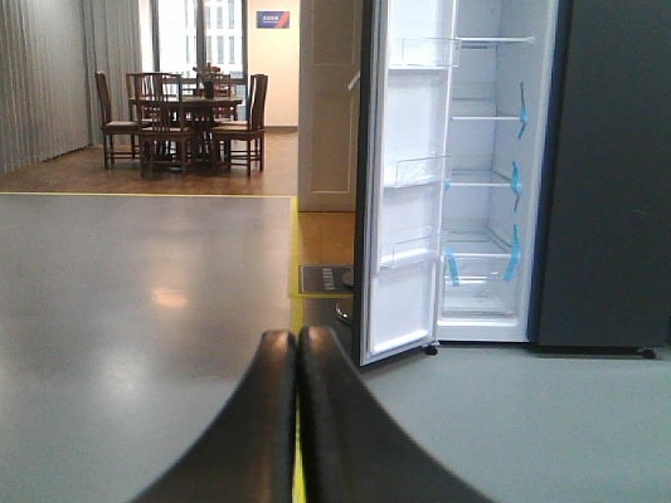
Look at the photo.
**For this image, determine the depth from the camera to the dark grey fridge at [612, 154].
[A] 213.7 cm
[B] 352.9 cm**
A

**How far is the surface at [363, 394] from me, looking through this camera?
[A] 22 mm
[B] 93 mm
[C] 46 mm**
B

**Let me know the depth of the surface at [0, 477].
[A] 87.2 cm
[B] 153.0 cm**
B

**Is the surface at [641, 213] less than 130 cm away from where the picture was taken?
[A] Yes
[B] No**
B

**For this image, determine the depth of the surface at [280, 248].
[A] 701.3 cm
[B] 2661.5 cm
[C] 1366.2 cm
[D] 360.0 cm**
D

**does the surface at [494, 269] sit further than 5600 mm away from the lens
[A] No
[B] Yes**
A

